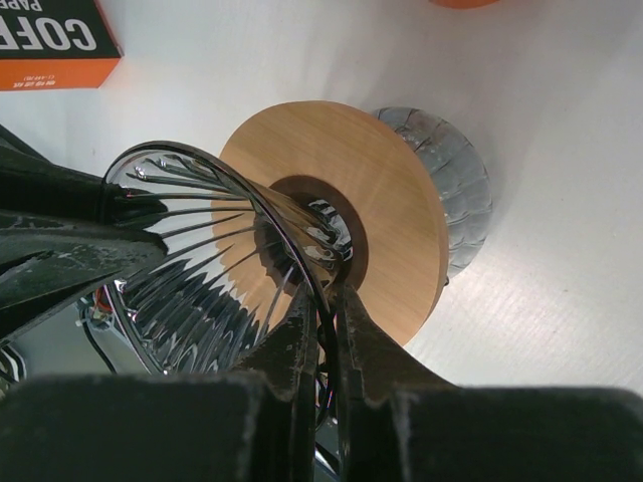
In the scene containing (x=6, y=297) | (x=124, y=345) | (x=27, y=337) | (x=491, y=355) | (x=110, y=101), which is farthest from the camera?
(x=27, y=337)

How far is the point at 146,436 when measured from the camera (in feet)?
0.101

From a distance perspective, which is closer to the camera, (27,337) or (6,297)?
(6,297)

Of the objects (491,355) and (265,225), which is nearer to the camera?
(265,225)

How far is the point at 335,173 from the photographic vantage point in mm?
171

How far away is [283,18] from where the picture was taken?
0.933ft

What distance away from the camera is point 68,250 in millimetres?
144

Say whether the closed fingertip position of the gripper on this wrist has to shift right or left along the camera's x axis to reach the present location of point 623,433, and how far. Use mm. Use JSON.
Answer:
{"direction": "right", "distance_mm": 19}

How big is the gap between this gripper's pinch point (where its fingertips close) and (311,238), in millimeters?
28

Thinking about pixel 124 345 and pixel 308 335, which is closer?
pixel 308 335

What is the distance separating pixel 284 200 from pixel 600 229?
6.49 inches

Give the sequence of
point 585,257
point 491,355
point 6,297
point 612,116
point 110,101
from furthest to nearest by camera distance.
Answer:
point 110,101 > point 491,355 > point 585,257 > point 612,116 > point 6,297

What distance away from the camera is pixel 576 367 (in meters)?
0.247

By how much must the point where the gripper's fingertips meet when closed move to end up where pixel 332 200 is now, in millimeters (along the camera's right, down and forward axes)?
(1, -33, 26)

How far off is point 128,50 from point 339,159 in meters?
0.303

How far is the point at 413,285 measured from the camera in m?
0.166

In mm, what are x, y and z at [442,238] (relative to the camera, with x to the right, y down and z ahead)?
(45, -1, 159)

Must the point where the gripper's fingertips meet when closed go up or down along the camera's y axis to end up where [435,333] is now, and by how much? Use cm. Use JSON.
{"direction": "down", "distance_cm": 4.6}

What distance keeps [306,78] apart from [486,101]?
0.119m

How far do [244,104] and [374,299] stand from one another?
20.9cm

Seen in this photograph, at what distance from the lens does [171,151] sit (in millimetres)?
137

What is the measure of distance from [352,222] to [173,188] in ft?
0.223

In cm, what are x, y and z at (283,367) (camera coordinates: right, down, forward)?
(-0.7, 2.3, 7.8)

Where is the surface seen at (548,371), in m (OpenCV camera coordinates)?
(0.137, 0.079, 0.257)

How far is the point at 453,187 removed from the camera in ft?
0.760

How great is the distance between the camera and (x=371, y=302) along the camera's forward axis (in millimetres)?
179

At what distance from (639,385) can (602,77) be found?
0.543ft
